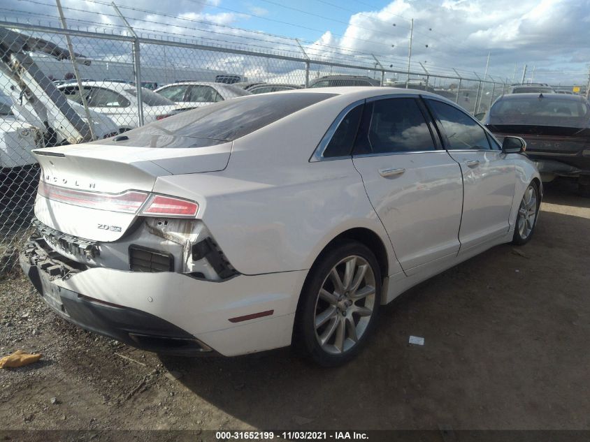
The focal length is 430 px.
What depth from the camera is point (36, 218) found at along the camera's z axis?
268cm

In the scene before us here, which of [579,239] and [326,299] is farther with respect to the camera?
[579,239]

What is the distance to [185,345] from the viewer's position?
204 cm

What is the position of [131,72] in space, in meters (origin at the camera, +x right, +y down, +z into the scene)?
(-1.97, -1.79, 5.23)

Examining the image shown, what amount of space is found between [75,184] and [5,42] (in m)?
3.49

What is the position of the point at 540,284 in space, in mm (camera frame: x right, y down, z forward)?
(2213, 573, 3910)

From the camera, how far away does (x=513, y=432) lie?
2189mm

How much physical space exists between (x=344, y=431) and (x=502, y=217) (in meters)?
2.84

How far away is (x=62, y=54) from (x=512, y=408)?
563cm

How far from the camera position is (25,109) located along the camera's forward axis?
5909mm

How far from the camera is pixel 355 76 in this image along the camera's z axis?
9679mm

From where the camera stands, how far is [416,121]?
3.28 meters

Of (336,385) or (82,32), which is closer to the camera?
(336,385)

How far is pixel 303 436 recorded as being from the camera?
2164 mm

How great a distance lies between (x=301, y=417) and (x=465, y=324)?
157cm

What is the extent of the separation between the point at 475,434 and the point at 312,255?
1.21 meters

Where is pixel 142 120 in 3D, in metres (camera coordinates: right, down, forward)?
(-1.83, -1.21, 5.23)

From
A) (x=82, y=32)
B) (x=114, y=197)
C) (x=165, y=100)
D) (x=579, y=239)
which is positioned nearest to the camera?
(x=114, y=197)

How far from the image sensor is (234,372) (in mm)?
2641

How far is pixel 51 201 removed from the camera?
2.46 metres

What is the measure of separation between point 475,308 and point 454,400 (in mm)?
1217

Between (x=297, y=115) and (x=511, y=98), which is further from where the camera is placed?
(x=511, y=98)

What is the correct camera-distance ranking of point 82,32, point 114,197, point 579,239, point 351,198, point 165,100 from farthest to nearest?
point 165,100 → point 579,239 → point 82,32 → point 351,198 → point 114,197
